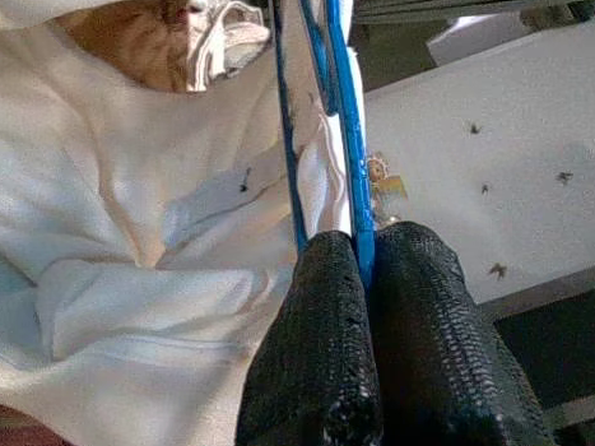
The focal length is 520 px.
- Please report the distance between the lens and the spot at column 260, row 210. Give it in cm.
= 18
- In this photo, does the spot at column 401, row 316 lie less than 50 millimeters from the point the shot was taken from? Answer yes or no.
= No.
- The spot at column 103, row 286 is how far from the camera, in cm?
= 20
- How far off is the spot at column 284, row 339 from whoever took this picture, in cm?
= 7
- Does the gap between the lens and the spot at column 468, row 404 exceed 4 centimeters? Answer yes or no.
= Yes.
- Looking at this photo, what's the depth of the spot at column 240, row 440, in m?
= 0.06
